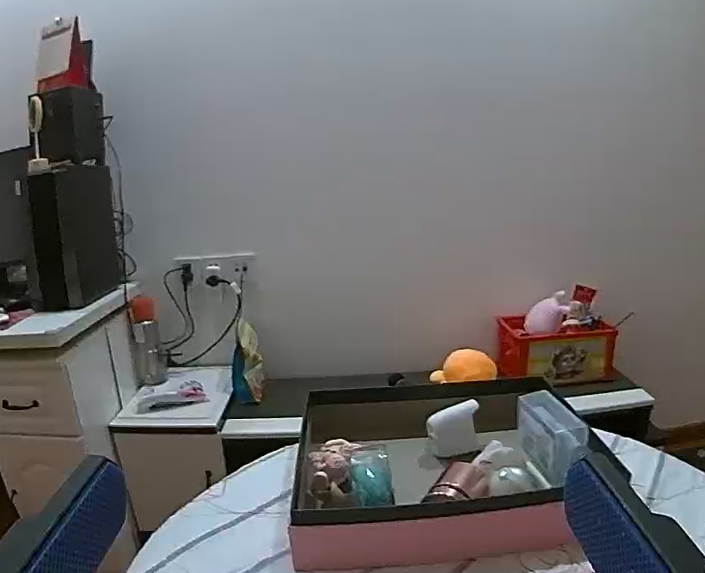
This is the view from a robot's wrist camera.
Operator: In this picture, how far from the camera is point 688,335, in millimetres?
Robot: roughly 1643 mm
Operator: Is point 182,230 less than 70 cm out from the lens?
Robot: nope
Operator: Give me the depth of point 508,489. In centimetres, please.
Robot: roughly 40.5 cm
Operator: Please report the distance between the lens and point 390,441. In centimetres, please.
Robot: roughly 57.3 cm
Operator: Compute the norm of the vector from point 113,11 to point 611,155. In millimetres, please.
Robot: roughly 1632 mm
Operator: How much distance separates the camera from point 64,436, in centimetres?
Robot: roughly 107.0 cm
